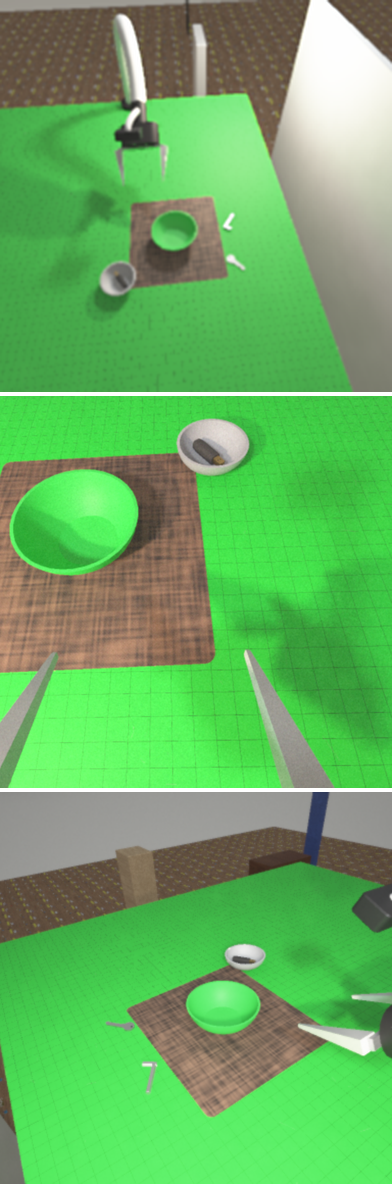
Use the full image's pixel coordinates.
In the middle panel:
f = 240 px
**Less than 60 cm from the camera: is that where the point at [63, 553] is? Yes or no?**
Yes

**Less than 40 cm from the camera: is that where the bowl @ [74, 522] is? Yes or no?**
Yes

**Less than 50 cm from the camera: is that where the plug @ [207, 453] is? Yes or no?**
Yes

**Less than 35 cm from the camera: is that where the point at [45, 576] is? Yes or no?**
Yes

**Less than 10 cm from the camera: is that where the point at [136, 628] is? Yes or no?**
No

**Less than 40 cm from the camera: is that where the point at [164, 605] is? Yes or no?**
Yes

